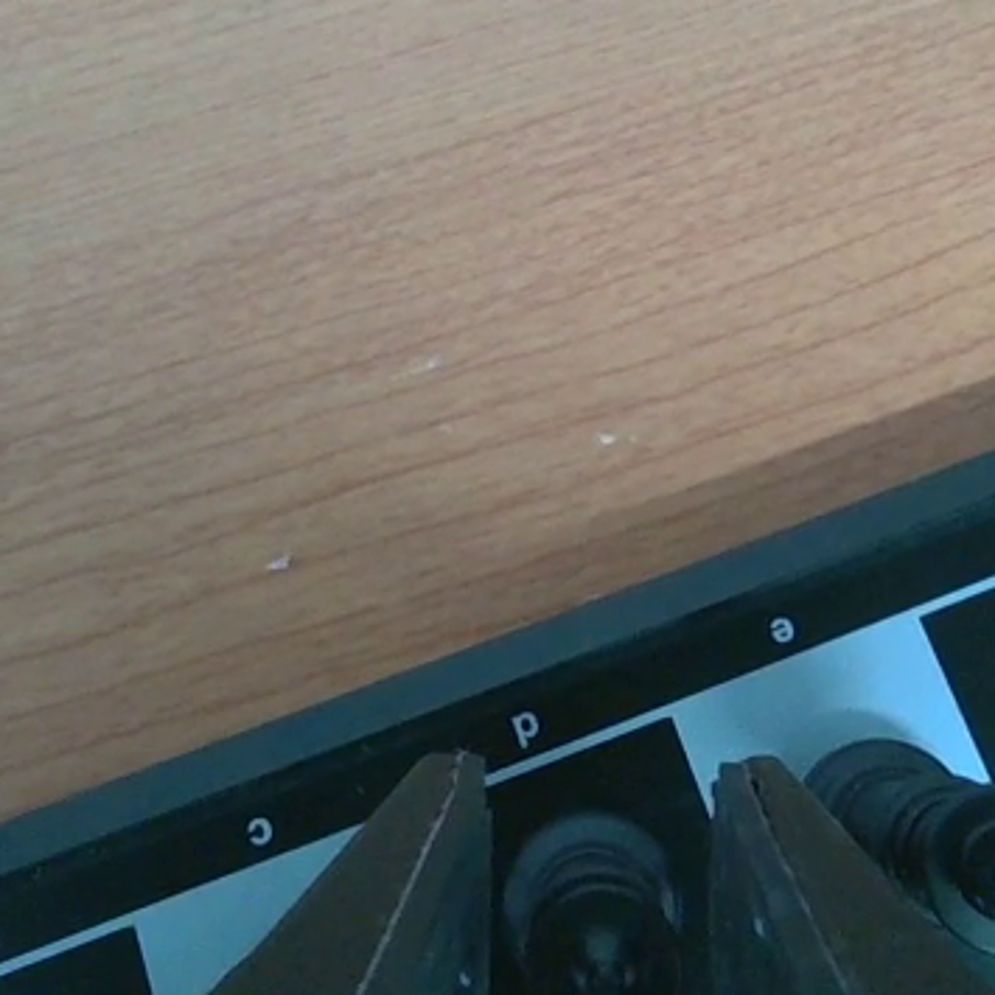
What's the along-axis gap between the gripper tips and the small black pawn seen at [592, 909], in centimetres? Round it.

1 centimetre

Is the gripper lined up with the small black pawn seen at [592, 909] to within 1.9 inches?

yes

